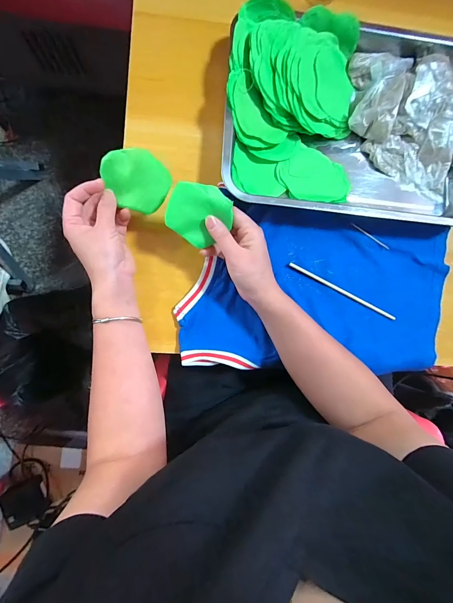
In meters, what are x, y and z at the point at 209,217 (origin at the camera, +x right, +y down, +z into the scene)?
(-0.019, -0.095, 0.321)

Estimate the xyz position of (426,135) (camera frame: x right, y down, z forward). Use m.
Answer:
(0.293, -0.244, 0.419)

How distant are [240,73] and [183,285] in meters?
0.281

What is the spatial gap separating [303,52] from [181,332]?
1.343 feet

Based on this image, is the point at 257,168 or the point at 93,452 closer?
the point at 93,452

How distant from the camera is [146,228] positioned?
1.247 ft

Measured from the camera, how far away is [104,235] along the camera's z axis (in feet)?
1.045

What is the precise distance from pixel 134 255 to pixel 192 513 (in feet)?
0.941

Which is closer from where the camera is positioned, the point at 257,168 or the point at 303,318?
the point at 303,318

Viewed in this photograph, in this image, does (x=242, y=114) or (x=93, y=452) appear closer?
(x=93, y=452)

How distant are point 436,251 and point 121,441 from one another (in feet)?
1.635

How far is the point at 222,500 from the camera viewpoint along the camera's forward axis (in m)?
0.212

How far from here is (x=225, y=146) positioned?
35.8 cm

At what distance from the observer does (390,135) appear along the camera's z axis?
1.363ft

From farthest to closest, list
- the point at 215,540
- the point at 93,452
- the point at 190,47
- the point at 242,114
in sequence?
the point at 190,47 > the point at 242,114 > the point at 93,452 > the point at 215,540

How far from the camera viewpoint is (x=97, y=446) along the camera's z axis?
316 mm

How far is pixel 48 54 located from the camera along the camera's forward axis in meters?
0.734

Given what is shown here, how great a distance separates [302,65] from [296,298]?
31.3 cm

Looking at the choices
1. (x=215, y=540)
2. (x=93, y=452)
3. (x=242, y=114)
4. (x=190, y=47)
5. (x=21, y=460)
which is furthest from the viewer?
(x=21, y=460)

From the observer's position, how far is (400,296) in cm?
42.3

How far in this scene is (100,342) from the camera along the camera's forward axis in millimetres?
322

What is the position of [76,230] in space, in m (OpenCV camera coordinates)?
(-0.168, -0.080, 0.319)

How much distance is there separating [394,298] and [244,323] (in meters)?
0.231
